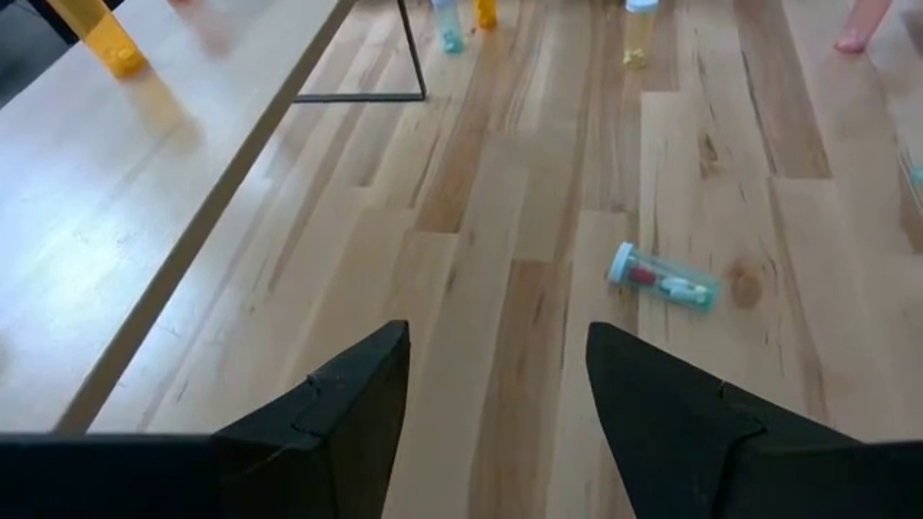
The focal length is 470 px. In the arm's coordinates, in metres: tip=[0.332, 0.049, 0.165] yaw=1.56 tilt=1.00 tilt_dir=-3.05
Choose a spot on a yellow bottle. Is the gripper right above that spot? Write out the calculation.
Yellow bottle: pixel (117, 48)
Spot straight below the gripper: (541, 495)
Gap right in the image ≈ -0.228 m
Gap up in the image ≈ 0.228 m
Image right, in the arm's axes = (cos(yaw), sin(yaw)) = (cos(1.56), sin(1.56)) = (0.011, 1.000)
Image up, in the arm's axes = (-sin(yaw), cos(yaw)) = (-1.000, 0.011)
Move = gap right × image right + gap up × image up = -0.228 × (0.011, 1.000) + 0.228 × (-1.000, 0.011) = (-0.231, -0.225) m
Target = tip + move = (0.332, 0.049) + (-0.231, -0.225) = (0.101, -0.176) m
Distance to move = √((-0.231)² + (-0.225)²) = 0.322 m
Lined up (within 0.02 m)? 0.322 ≥ 0.02, so no
